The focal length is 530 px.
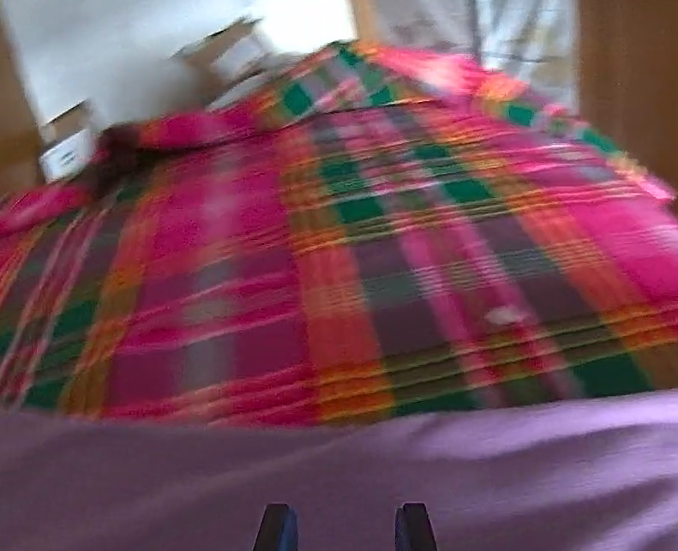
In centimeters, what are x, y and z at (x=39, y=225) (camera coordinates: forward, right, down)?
(44.7, -28.3, -5.9)

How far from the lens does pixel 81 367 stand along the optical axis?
0.25 m

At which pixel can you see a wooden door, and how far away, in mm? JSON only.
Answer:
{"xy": [672, 8], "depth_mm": 1030}

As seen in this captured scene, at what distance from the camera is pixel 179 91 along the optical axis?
1424 mm

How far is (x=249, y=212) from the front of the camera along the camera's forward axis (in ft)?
1.21

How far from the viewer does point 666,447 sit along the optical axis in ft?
0.51

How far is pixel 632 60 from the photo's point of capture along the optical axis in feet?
4.30

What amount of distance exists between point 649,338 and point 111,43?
1528 millimetres

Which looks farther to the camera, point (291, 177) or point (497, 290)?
point (291, 177)

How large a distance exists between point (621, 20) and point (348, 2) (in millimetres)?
808

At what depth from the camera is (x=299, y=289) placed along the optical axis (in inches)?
11.10

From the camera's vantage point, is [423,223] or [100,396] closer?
[100,396]

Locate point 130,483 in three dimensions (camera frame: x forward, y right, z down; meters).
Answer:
(0.167, -0.075, 0.071)

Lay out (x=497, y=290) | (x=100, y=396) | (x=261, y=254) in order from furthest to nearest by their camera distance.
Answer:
(x=261, y=254) > (x=497, y=290) > (x=100, y=396)

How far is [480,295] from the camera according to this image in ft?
0.85

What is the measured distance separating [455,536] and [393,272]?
0.16 meters

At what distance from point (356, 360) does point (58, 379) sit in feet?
0.52

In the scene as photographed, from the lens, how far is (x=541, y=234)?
30.3 centimetres
